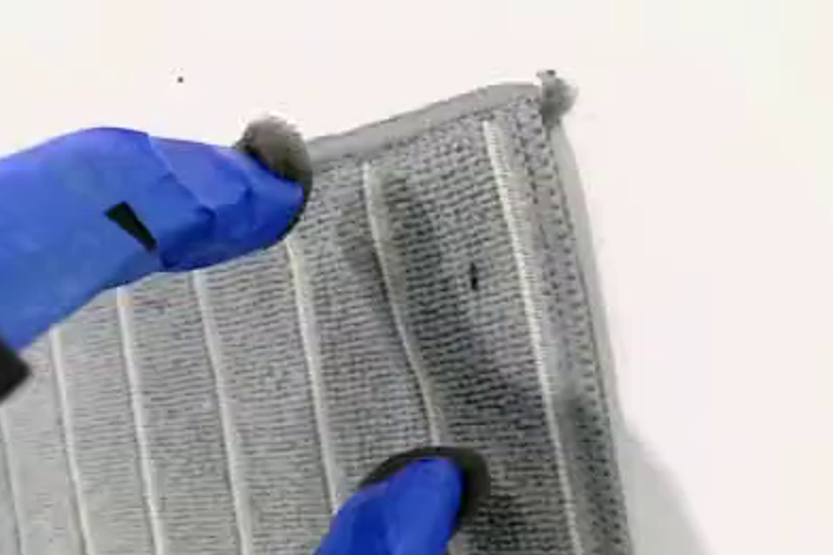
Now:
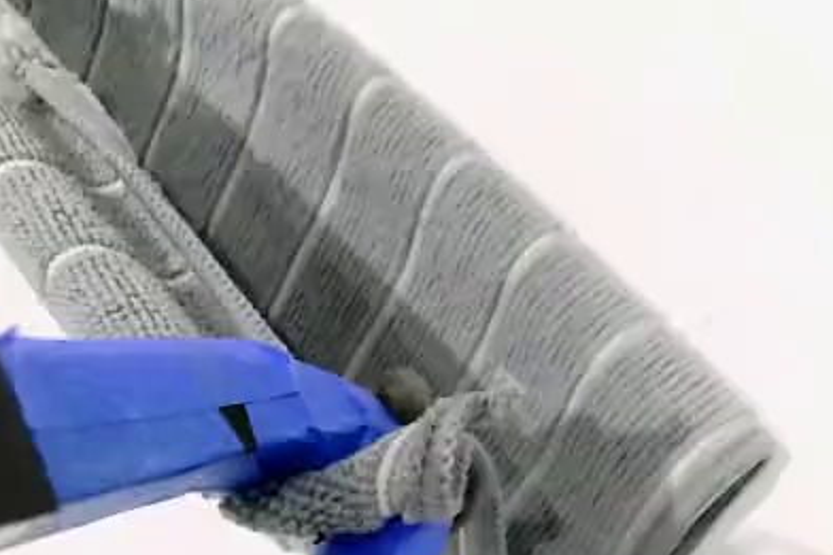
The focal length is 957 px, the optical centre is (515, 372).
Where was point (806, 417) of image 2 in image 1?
out of view
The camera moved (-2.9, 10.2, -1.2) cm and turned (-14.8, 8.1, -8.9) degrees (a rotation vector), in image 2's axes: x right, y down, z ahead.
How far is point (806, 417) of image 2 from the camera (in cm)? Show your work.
Same point in image 1: out of view, so can't triangulate
Depth by eye ≈ 18.2 cm
